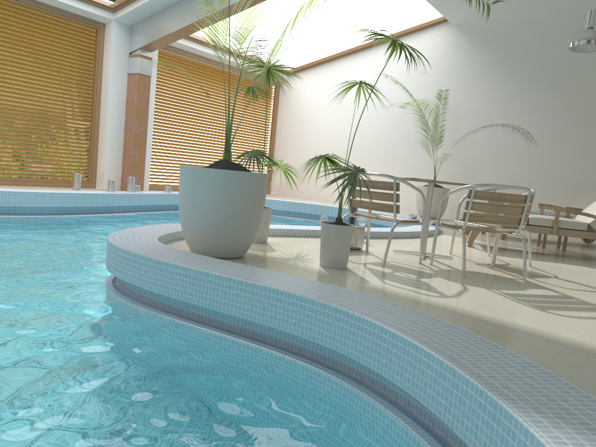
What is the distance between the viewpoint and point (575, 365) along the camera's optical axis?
2.12 metres

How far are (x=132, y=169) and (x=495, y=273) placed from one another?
7.28 metres

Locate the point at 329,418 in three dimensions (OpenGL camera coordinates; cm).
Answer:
(12, -76, -200)

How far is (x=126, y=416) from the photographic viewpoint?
1.87m

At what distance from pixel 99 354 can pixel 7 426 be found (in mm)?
691

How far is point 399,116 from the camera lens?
39.0 feet

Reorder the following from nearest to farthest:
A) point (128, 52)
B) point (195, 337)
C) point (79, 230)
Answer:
point (195, 337) < point (79, 230) < point (128, 52)

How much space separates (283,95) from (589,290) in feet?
35.7

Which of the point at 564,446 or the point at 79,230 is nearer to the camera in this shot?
the point at 564,446

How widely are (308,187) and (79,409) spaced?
38.1 feet

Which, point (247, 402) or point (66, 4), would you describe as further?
point (66, 4)

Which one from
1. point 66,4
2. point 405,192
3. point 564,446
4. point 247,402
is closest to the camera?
point 564,446

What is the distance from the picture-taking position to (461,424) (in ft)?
5.48

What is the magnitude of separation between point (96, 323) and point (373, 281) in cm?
174

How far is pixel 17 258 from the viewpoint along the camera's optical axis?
4.31 m

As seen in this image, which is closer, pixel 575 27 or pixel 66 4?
pixel 66 4

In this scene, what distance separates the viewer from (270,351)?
2.67 m

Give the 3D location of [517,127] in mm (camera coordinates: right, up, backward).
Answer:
(4448, 1950, -10449)

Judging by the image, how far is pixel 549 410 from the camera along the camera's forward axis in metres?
1.46

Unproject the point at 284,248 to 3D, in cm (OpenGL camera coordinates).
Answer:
(-12, -22, -457)

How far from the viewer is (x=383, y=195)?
4.24 m

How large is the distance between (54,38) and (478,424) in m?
9.50

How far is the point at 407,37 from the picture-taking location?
11.7 meters
